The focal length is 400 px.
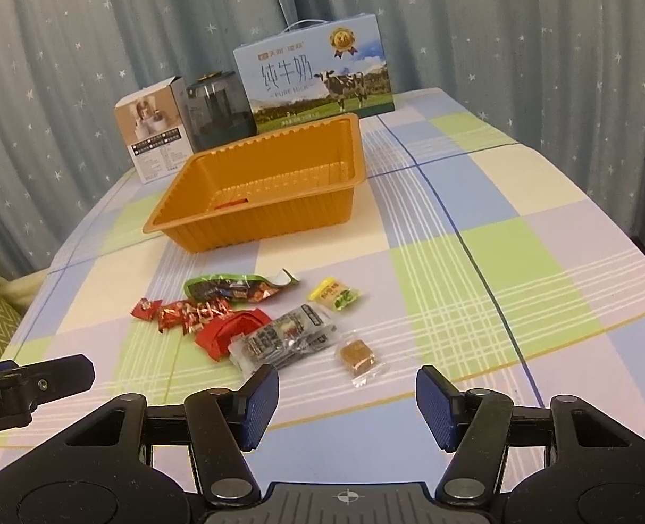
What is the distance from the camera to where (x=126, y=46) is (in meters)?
0.808

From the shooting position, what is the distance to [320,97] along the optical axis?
726 mm

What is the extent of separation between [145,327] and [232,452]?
0.381m

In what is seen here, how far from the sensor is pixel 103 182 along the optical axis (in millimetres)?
1031

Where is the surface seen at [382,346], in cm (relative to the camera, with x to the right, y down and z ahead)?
(4.7, 6.7, 30.6)

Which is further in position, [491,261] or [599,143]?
[599,143]

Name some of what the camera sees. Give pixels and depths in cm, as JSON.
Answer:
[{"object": "table", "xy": [535, 251], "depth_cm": 34.1}]

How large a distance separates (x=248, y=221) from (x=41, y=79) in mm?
912

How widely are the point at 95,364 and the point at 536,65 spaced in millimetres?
1207

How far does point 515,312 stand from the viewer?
29.3cm

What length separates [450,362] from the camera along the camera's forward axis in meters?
0.276

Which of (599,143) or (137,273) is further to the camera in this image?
(599,143)

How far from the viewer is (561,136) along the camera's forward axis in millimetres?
1051

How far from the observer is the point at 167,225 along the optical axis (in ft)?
1.456

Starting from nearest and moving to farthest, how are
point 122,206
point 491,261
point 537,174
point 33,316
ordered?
1. point 491,261
2. point 537,174
3. point 33,316
4. point 122,206

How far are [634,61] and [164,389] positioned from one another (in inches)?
51.78

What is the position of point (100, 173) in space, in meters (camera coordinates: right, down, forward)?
(-0.649, -0.261, 1.012)

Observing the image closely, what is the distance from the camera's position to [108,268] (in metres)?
0.537
